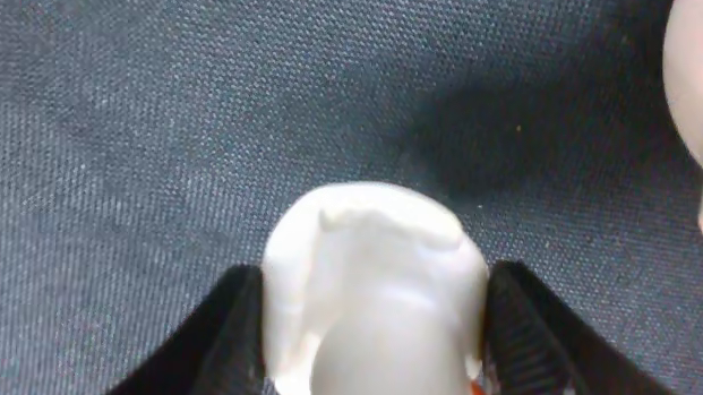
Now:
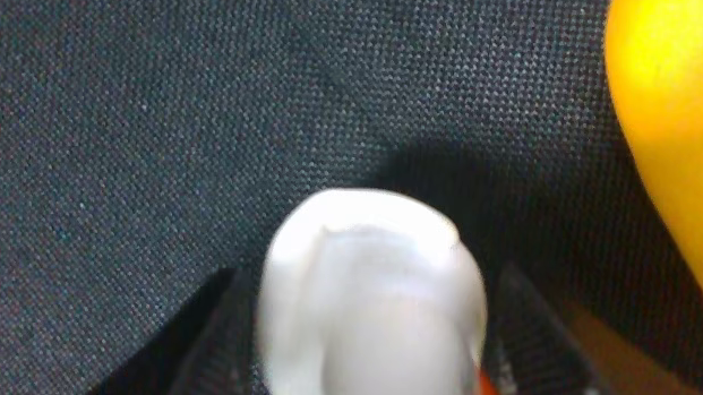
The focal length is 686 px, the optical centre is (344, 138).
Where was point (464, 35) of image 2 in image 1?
out of view
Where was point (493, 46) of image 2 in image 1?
out of view
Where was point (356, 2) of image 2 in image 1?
out of view
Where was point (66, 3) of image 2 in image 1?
out of view
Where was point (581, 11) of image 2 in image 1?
out of view
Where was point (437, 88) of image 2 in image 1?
out of view
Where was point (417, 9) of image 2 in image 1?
out of view
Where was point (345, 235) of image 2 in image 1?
moved
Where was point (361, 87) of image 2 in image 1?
out of view
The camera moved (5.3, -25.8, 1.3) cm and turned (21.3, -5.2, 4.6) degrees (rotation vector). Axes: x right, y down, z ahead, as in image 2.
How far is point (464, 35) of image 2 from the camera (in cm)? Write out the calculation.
Match in image 1: out of view, so can't triangulate
Depth by eye ≈ 15.5 cm
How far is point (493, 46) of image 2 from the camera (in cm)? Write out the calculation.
Match in image 1: out of view, so can't triangulate
Depth by eye ≈ 15.4 cm
